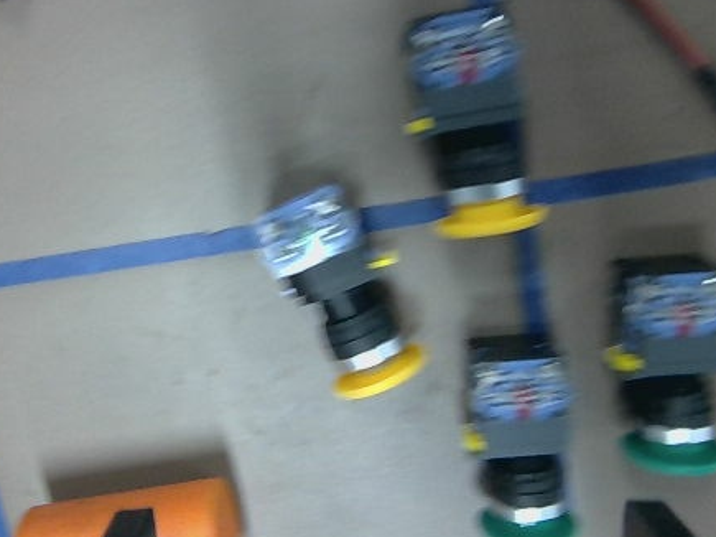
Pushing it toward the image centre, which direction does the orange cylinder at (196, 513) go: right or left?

right

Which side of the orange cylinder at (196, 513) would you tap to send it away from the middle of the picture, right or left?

right

